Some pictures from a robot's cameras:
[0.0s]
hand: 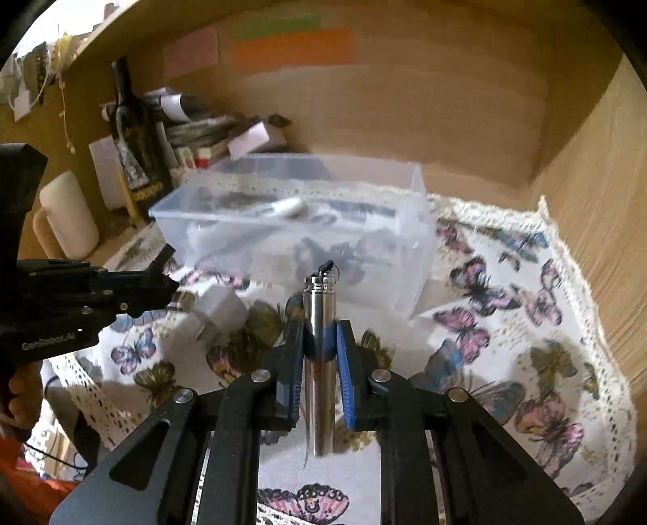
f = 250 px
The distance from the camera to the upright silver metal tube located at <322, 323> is 11.1 centimetres.
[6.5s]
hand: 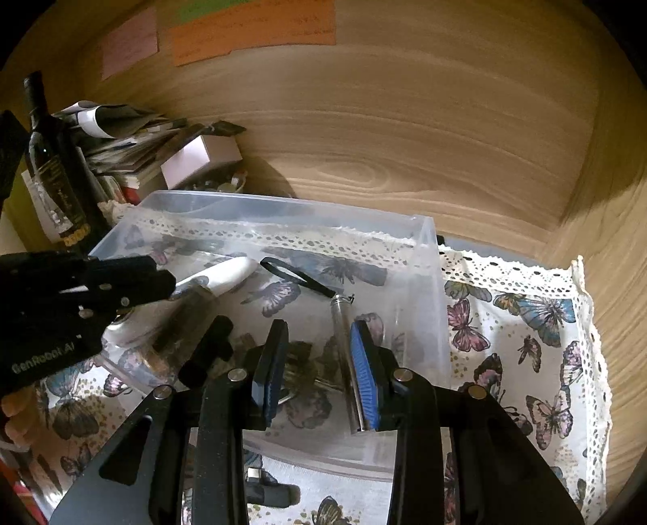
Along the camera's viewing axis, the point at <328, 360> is 16.8 centimetres out.
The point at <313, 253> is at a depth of 24.3 centimetres.
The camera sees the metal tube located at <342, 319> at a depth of 18.5 centimetres.
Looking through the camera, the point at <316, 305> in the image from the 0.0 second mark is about 11.2 centimetres away.
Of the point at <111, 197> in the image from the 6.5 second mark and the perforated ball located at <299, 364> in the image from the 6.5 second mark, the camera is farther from the point at <111, 197> in the image from the 6.5 second mark.
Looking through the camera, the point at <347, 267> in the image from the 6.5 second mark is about 23.2 centimetres away.
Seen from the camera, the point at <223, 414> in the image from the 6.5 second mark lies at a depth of 5.7 centimetres.
